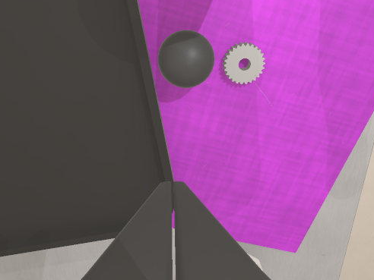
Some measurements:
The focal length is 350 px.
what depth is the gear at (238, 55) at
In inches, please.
10.8
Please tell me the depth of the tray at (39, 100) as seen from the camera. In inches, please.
11.1
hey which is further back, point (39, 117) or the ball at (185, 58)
point (39, 117)
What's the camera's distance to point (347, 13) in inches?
10.8
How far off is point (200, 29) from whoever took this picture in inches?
10.7
